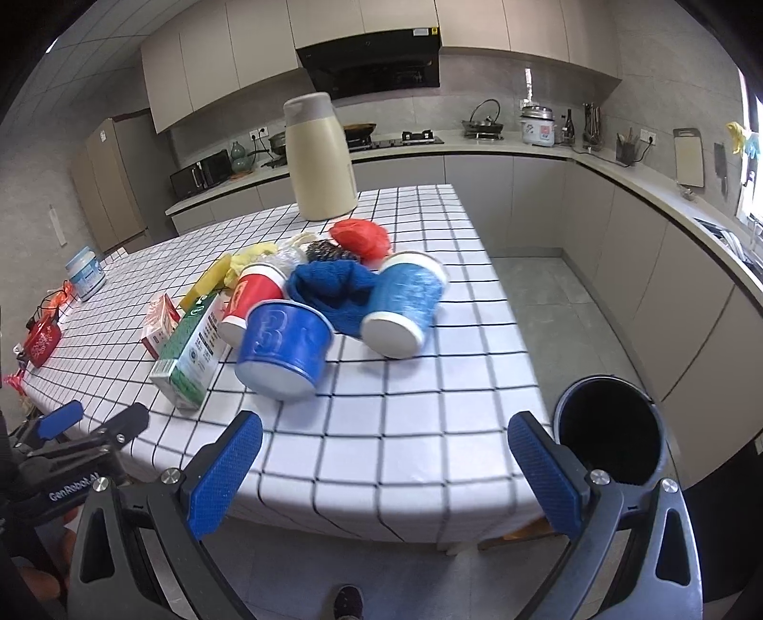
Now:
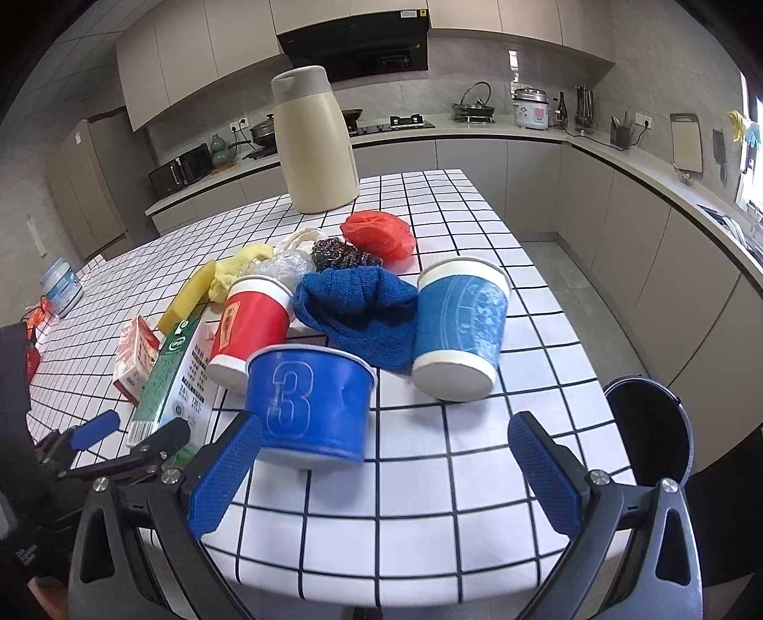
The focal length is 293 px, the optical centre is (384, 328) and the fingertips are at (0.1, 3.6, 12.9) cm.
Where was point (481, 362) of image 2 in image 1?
[406, 321]
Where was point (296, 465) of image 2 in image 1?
[274, 396]
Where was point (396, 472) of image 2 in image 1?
[344, 405]
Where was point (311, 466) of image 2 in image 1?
[284, 397]
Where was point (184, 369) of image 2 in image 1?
[201, 328]
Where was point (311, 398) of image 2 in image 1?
[283, 331]
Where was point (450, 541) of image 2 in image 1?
[374, 457]
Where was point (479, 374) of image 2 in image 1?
[404, 330]
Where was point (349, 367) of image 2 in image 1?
[312, 318]
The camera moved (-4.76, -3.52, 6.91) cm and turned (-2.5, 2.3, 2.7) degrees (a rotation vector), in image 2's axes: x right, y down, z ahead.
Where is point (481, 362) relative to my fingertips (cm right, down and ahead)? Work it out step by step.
Match in image 1: (406, 321)
Lens distortion: small
Without the rotation = (406, 321) rotated by (2.5, -2.3, -2.7) degrees = (394, 307)
Disparity in x = 394 - 481 = -87 px
Pixels from centre = 394 - 384 = 10 px
Depth = (focal length · move right - pixels from centre · move ahead) / disparity = (293 · (-4.76) - 10 · 6.91) / (-87) = (-1394.68 - 69.1) / (-87) = -1463.78 / (-87) = 16.8 cm
Right of the camera ≈ 5.8 cm
Down from the camera ≈ 2.1 cm
From the fingertips = (right, down, depth) - fingertips = (5.8, 2.1, 16.8) - (0.1, 3.6, 12.9) = (5.7, -1.5, 3.9) cm
Would the fingertips close on that exact spot? no
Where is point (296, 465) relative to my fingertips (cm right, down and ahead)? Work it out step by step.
Match in image 1: (274, 396)
Lens distortion: too large to triangulate
Depth by eye ≈ 15.9 cm
Right of the camera ≈ -5.3 cm
Down from the camera ≈ 8.3 cm
From the fingertips = (right, down, depth) - fingertips = (-5.3, 8.3, 15.9) - (0.1, 3.6, 12.9) = (-5.4, 4.7, 3.0) cm
Would the fingertips close on that exact spot? no
